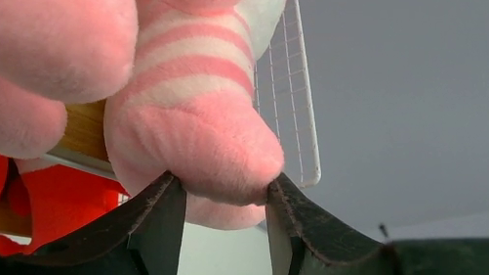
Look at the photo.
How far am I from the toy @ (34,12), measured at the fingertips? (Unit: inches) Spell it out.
Four inches
